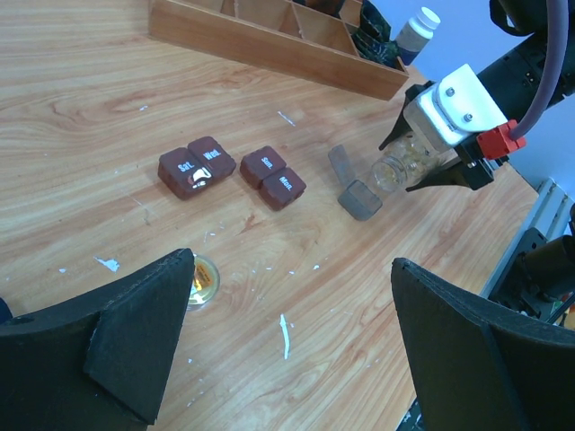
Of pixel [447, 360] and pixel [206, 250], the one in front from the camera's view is pixel [447, 360].
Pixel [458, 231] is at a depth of 443 mm.
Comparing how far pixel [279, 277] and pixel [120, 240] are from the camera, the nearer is pixel [120, 240].
